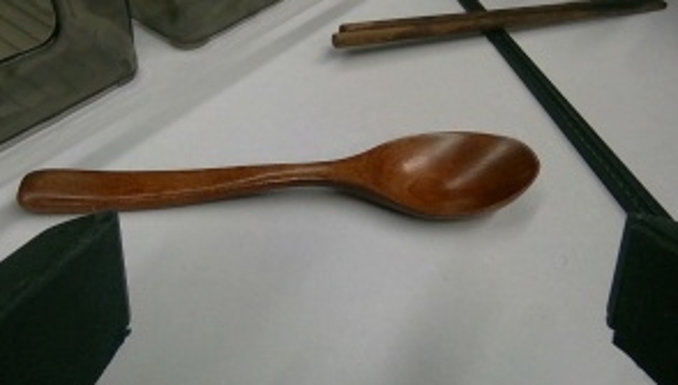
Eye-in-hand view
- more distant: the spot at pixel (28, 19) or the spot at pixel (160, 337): The spot at pixel (28, 19)
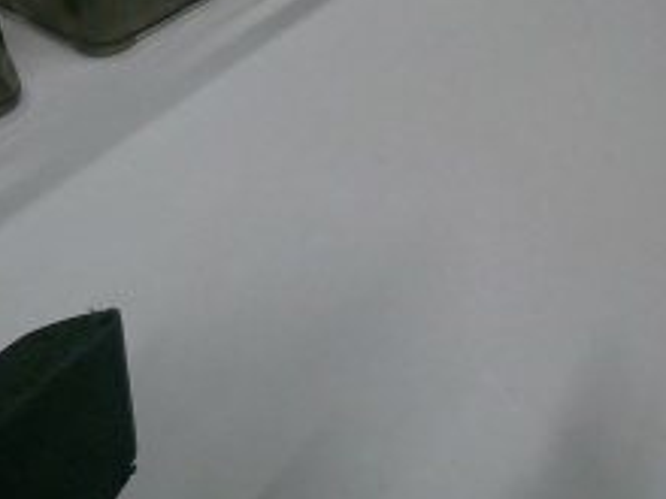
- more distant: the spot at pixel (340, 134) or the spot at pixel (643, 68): The spot at pixel (643, 68)
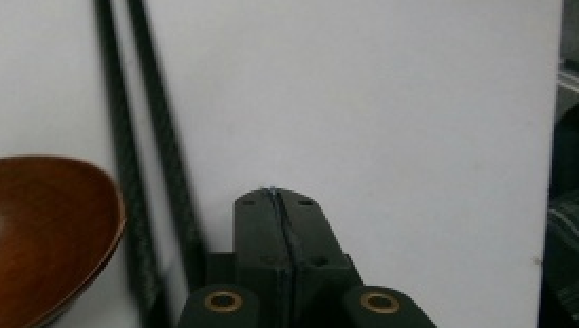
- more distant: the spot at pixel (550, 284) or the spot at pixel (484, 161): The spot at pixel (550, 284)
